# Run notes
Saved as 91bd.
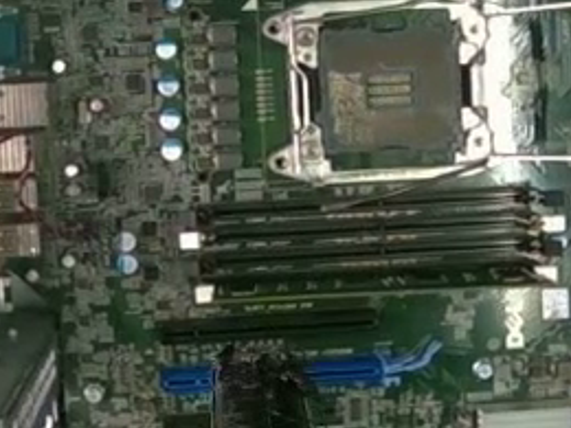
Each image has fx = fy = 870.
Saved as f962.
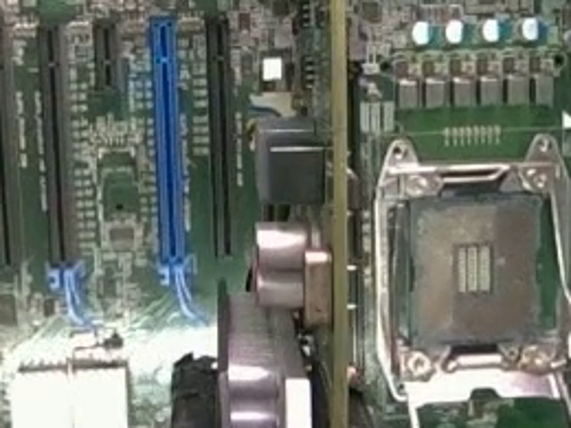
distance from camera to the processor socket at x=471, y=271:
34 cm
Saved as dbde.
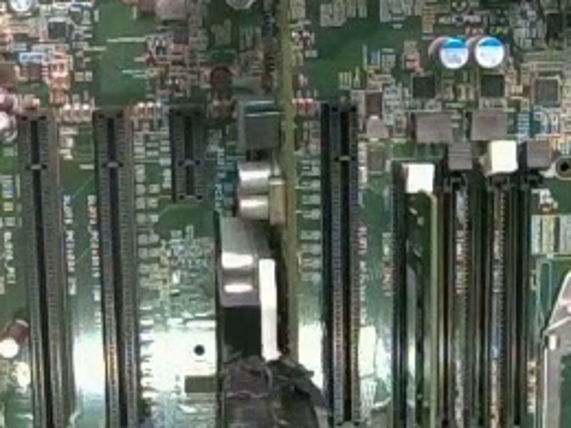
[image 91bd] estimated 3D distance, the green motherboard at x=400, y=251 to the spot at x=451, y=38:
9 cm
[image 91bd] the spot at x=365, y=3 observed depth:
35 cm
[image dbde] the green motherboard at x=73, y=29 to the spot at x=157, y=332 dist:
9 cm
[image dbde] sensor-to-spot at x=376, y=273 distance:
24 cm
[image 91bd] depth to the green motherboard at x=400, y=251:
37 cm
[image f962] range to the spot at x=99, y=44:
30 cm
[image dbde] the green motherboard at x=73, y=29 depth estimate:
23 cm
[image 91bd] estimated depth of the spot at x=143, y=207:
36 cm
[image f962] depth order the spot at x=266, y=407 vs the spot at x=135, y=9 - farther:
The spot at x=135, y=9
